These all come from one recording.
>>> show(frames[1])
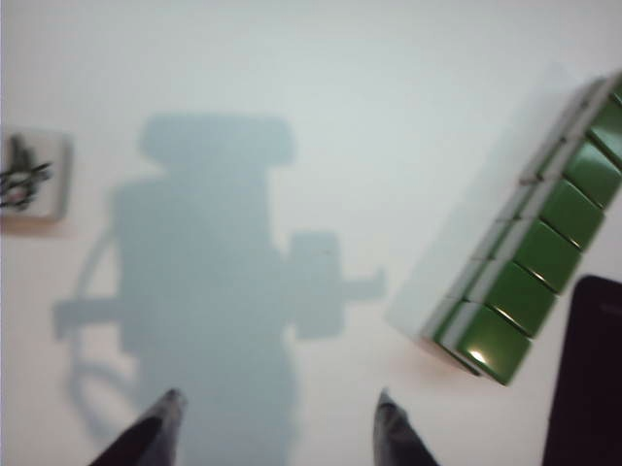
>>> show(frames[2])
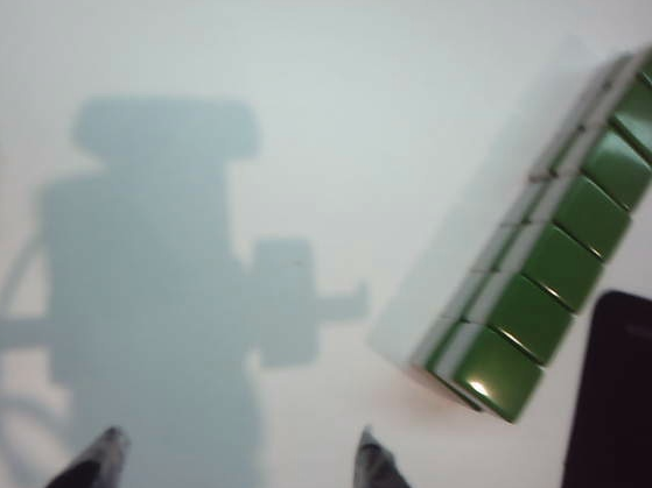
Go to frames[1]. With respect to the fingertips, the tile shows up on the right side of the frame.
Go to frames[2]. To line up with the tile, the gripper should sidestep right.
